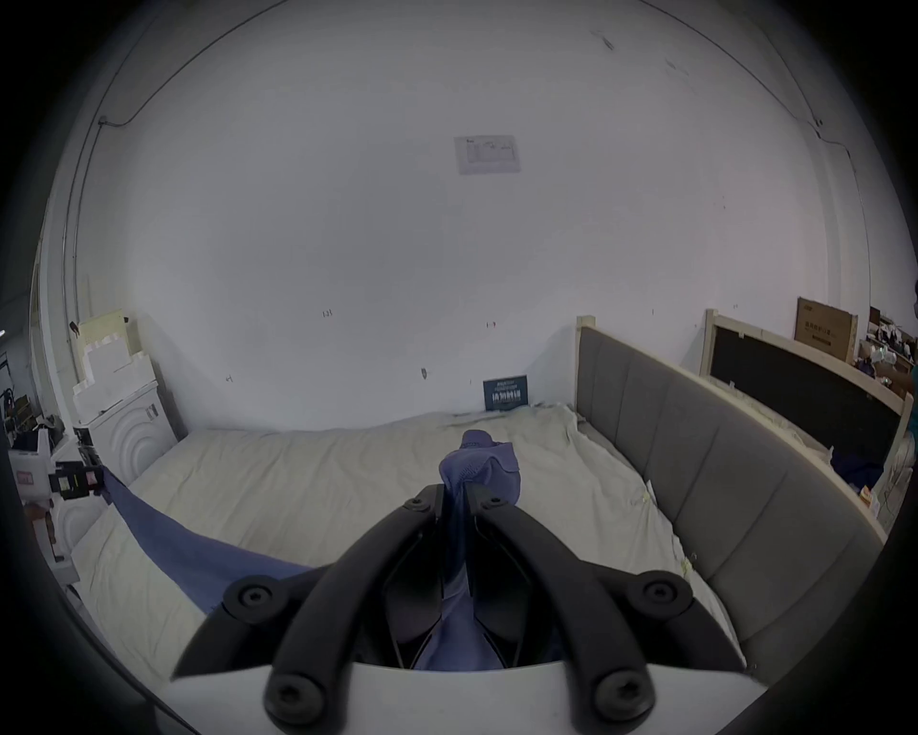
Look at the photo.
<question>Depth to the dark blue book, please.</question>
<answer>The depth is 42.2 inches.</answer>
